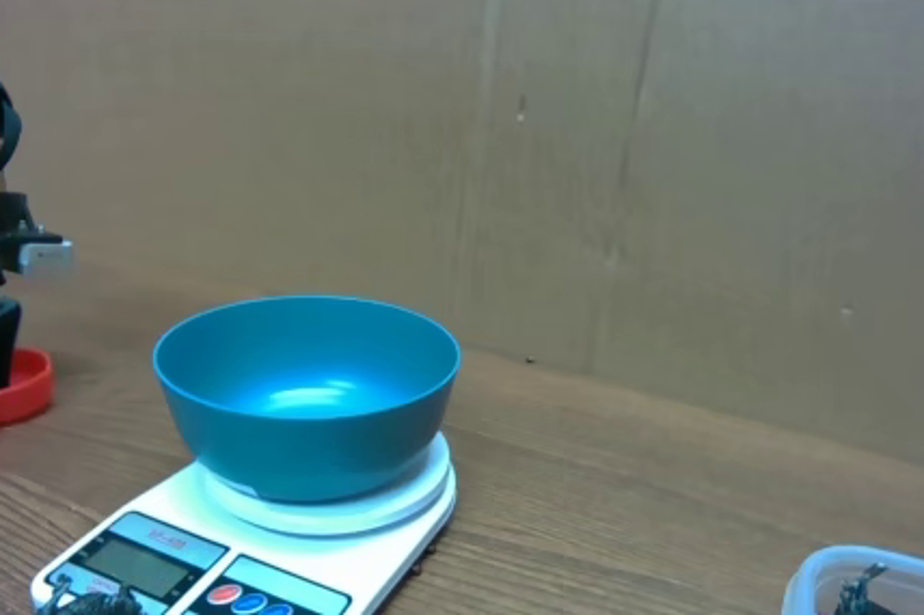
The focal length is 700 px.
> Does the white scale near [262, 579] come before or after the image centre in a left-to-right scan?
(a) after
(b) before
(b) before
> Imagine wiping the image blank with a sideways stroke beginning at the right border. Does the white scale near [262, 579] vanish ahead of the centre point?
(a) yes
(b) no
(b) no
